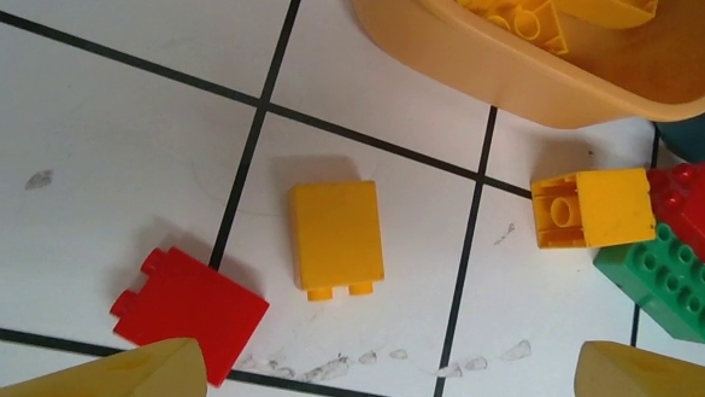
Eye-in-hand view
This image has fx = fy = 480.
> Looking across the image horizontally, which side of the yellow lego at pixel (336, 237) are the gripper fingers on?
right
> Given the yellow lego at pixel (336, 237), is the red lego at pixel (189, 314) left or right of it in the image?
left
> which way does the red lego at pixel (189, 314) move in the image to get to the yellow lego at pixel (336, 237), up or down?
up
